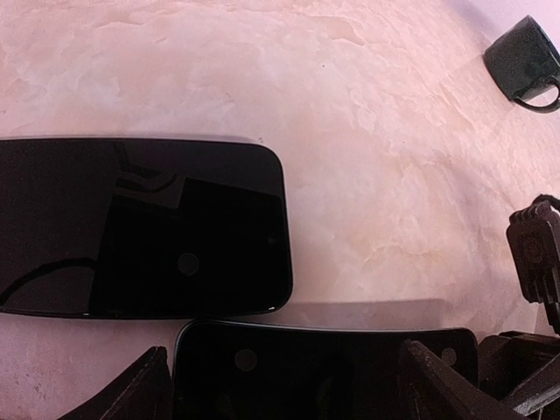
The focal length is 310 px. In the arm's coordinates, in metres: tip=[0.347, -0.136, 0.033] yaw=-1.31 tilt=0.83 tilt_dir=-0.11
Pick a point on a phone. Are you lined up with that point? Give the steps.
Phone: pixel (323, 367)
Going straight down, the gripper lands at: (271, 357)
Gap right in the image ≈ 0.021 m
Gap up in the image ≈ -0.007 m
Image right, in the arm's axes = (cos(yaw), sin(yaw)) = (cos(-1.31), sin(-1.31)) = (0.258, -0.966)
Image up, in the arm's axes = (-sin(yaw), cos(yaw)) = (0.966, 0.258)
Move = gap right · image right + gap up · image up = 0.021 · (0.258, -0.966) + (-0.007) · (0.966, 0.258) = (-0.001, -0.022) m
New position = tip + move = (0.347, -0.136) + (-0.001, -0.022) = (0.346, -0.158) m
Length of the move = √((-0.001)² + (-0.022)²) = 0.022 m
Lined up (within 0.02 m)? 0.022 ≥ 0.02, so no
